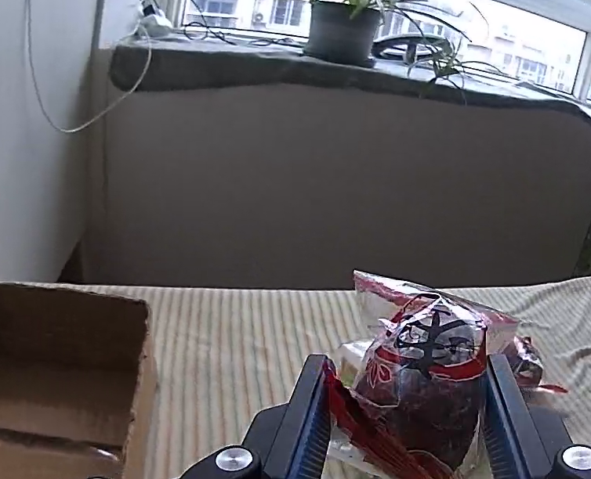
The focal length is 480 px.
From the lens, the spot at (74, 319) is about 12.6 inches away.
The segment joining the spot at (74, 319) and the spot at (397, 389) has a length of 11.3 inches.
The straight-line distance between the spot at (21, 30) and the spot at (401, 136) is 25.7 inches.
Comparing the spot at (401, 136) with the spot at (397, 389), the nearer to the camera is the spot at (397, 389).
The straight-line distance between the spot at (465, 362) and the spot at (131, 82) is 30.5 inches.
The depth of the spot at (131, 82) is 29.5 inches.
